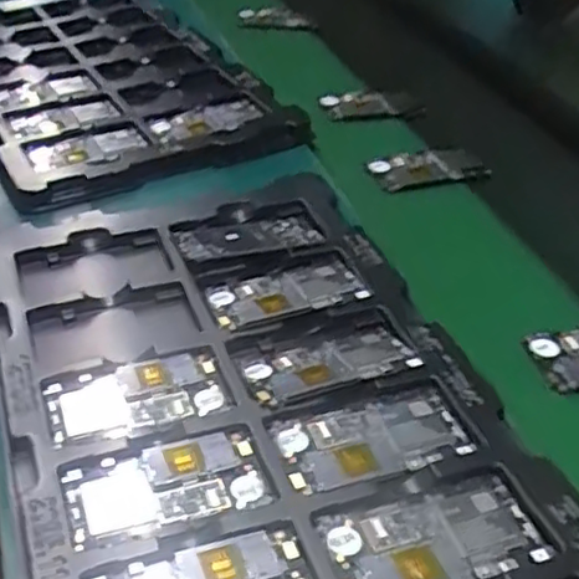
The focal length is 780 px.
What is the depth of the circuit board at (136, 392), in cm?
56.3
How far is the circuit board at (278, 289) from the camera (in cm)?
63.6
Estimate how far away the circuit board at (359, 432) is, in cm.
52.7
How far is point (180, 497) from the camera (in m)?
0.497
